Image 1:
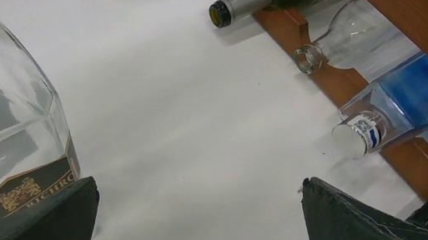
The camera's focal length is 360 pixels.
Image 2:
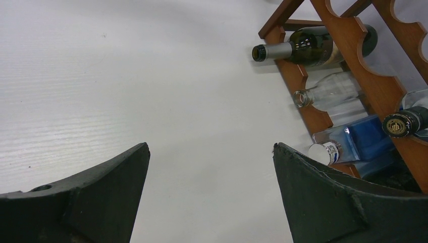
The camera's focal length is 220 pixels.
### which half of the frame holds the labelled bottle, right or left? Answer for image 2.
Right

